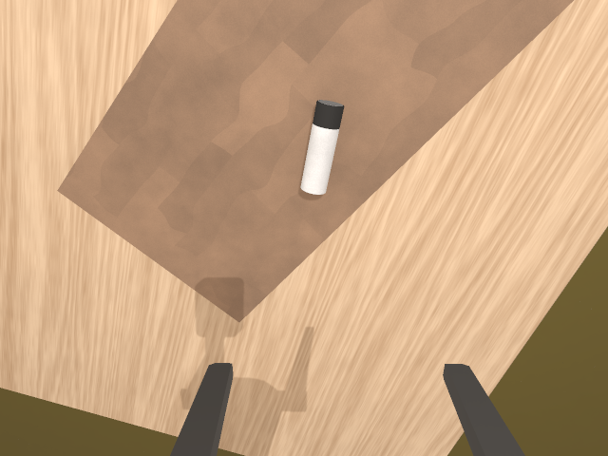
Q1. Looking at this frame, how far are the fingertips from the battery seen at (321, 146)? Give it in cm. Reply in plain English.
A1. Right now, the battery seen at (321, 146) is 21.4 cm from the gripper tips.

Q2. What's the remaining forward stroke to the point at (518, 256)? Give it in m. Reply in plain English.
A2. Counting only the direction the gripper points, the point at (518, 256) is ahead of the jaw tips by 0.224 m.

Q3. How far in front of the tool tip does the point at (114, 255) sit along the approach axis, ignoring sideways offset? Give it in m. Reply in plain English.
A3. Counting only the direction the gripper points, the point at (114, 255) is ahead of the jaw tips by 0.253 m.

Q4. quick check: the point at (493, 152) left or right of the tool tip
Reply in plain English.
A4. The side of the gripper that the point at (493, 152) is on is the right.

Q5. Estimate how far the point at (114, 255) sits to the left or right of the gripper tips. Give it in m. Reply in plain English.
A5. The left-right offset of the point at (114, 255) with respect to the end effector is 0.193 m to the left.

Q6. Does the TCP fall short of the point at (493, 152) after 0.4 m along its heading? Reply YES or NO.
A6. NO

